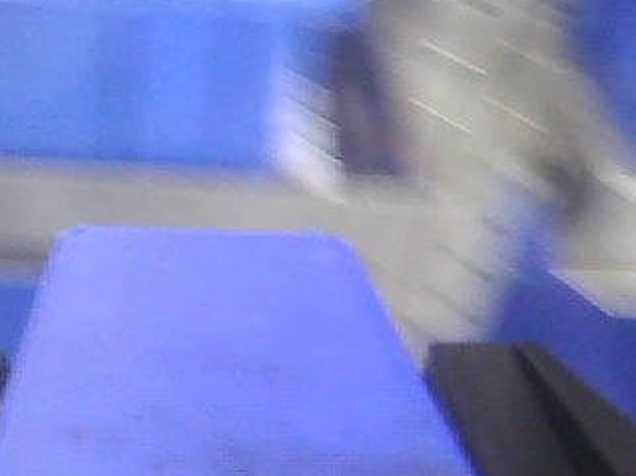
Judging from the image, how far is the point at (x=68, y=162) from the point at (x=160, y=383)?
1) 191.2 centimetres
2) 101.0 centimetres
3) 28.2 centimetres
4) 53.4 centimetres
4

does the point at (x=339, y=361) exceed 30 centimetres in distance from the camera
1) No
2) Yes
1

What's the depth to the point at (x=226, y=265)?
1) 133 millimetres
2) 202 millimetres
1

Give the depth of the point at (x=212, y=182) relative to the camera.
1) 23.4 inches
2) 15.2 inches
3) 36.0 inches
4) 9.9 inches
1

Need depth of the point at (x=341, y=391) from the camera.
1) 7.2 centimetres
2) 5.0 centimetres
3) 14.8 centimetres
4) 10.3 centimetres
4

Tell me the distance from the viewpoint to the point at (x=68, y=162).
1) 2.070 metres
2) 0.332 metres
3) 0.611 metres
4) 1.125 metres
3

